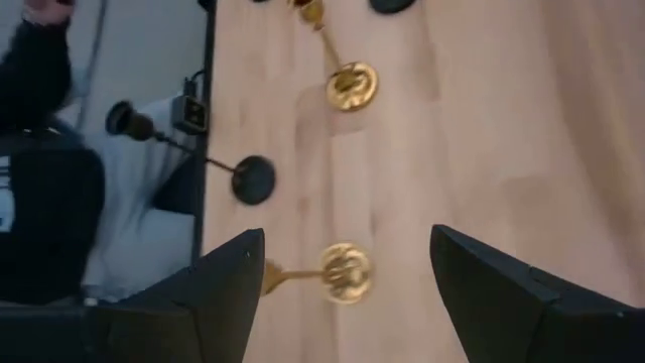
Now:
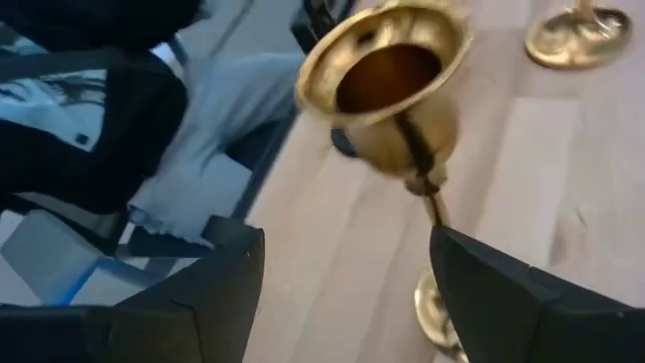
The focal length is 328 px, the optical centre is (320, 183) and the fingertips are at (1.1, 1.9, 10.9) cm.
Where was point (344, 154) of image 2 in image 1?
[247, 203]
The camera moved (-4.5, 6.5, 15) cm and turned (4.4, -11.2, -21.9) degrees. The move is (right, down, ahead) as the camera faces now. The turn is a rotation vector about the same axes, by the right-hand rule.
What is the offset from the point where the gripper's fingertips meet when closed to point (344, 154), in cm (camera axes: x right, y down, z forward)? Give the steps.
Same point in image 1: (247, 203)
Lens distortion: small
Without the rotation = (247, 203) rotated by (-4.4, 11.2, 21.9) degrees = (304, 211)
Parallax in y = 211 − 154 = 57 px
Pixels from centre = 211 − 183 = 28 px
Depth = (focal length × move down − pixels from centre × move ahead) ÷ parallax = (328 × 6.5 − 28 × 15) ÷ 57 = (2132 − 420) ÷ 57 = 1712 ÷ 57 = 30.0 cm
Right of the camera = (x − centre x) × depth ÷ focal length = (344 − 320) × 30.0 ÷ 328 = 2.2 cm
Down from the camera = (y − centre y) × depth ÷ focal length = (154 − 183) × 30.0 ÷ 328 = -2.7 cm
Offset = (right, down, depth) − fingertips = (2.2, -2.7, 30.0) − (1.1, 1.9, 10.9) = (1.1, -4.6, 19.1) cm
If I closed now, would that point be between the fingertips? no
